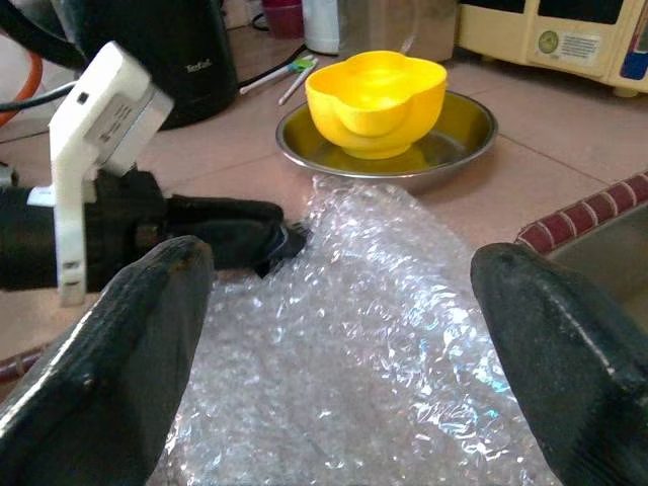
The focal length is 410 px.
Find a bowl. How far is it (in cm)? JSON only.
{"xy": [375, 110], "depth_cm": 26.6}
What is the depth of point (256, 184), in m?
0.326
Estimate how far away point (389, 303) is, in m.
0.164
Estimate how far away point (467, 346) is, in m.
0.140
